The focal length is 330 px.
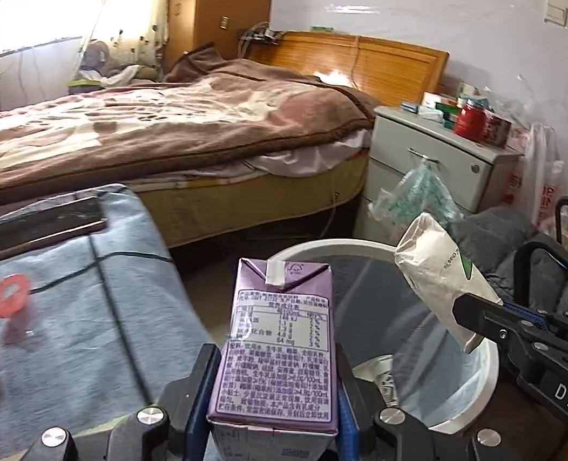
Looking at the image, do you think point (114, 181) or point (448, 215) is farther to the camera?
point (448, 215)

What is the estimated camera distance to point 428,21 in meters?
1.148

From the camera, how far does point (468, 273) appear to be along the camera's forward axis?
0.583ft

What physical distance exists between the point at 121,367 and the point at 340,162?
2.922 feet

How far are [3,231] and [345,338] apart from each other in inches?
18.21

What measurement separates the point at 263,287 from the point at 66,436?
0.079 m

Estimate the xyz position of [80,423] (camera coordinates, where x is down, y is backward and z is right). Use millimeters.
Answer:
(120, -157, -131)

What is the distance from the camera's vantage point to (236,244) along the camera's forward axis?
3.721 ft

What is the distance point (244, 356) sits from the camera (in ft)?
0.301

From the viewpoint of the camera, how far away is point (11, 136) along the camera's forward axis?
2.912ft

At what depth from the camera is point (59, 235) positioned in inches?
12.57

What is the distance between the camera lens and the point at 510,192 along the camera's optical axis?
87.5 centimetres

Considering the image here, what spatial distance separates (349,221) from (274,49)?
1.374 metres

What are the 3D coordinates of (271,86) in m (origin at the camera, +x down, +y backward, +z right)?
(-0.606, -1.308, -0.048)

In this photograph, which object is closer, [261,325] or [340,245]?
[261,325]

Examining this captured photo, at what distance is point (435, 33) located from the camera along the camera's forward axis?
114.0 cm

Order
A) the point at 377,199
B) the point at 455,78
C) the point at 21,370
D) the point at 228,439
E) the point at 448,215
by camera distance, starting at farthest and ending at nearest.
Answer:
the point at 455,78
the point at 377,199
the point at 448,215
the point at 21,370
the point at 228,439
